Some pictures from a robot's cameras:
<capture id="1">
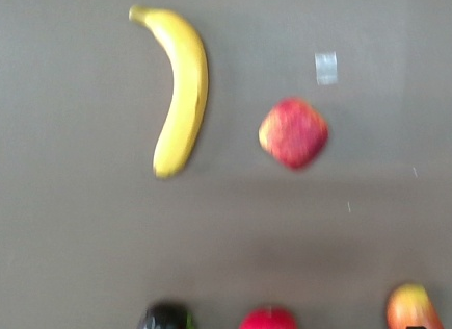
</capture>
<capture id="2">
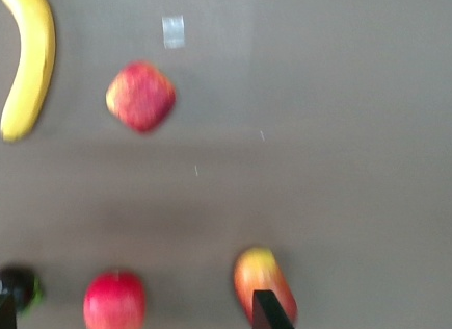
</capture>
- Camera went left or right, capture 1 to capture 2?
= right
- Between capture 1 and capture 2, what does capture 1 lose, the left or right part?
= right
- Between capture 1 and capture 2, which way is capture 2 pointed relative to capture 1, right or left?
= right
